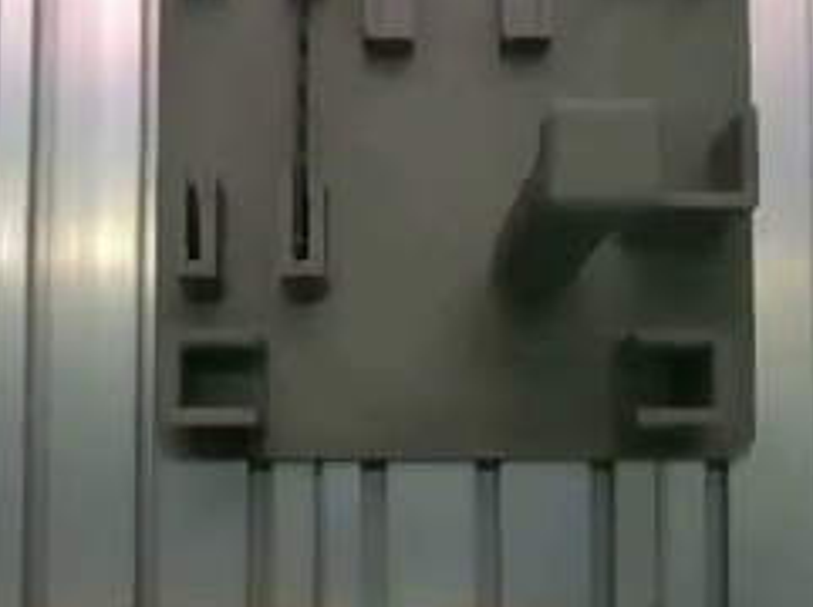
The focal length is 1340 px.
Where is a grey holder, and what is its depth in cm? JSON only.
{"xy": [460, 160], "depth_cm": 47.1}
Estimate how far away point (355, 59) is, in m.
0.473
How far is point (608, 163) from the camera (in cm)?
32.8
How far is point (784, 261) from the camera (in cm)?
47.4
